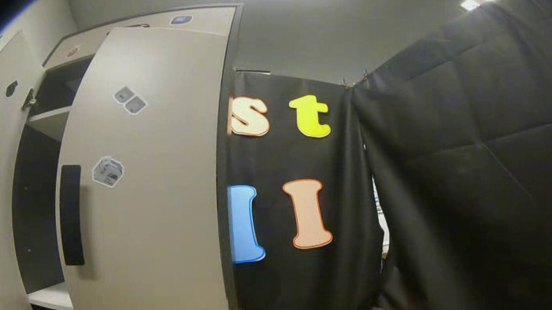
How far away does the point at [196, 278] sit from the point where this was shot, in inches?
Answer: 12.4 in
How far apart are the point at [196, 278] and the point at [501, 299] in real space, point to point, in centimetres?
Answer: 79.4 cm
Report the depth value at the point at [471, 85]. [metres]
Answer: 0.598 m
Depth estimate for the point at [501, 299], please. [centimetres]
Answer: 37.0 cm
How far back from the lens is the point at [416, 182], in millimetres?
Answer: 787 mm
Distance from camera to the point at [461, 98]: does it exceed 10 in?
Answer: Yes
